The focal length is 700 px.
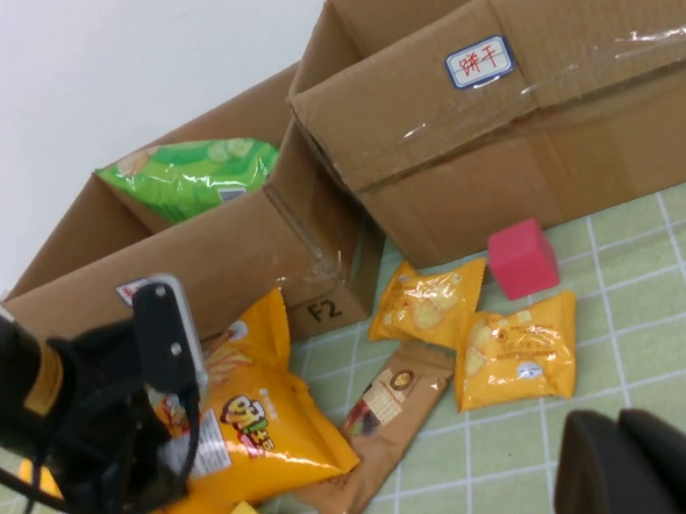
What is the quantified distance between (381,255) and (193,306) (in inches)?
6.93

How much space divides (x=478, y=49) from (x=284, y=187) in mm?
169

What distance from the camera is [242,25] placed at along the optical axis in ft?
2.197

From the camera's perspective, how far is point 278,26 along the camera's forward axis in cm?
66.7

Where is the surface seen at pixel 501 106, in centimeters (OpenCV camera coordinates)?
(10.4, -9.9, 46.9)

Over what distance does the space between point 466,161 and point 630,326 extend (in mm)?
157

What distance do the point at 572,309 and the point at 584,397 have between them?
56 mm

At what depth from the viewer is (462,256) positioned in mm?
581

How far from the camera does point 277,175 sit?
0.520 m

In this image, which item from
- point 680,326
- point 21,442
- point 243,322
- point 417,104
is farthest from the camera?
point 243,322

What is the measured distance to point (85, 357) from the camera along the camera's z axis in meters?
0.399

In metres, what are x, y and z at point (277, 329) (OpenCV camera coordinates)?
(-0.051, 0.056, 0.543)

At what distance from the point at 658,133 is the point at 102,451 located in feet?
1.329

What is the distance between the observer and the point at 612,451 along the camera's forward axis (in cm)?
9.8

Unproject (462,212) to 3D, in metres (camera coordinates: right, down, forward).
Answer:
(0.092, -0.034, 0.546)

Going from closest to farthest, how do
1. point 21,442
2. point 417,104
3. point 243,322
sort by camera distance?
point 21,442, point 417,104, point 243,322

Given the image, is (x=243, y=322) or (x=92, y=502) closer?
(x=92, y=502)

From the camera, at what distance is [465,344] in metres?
0.469

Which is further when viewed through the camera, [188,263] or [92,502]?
[188,263]

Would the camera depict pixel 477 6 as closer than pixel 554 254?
Yes

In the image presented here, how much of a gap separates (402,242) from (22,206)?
0.497m

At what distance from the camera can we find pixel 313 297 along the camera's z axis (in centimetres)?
57.9

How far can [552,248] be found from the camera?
20.72 inches
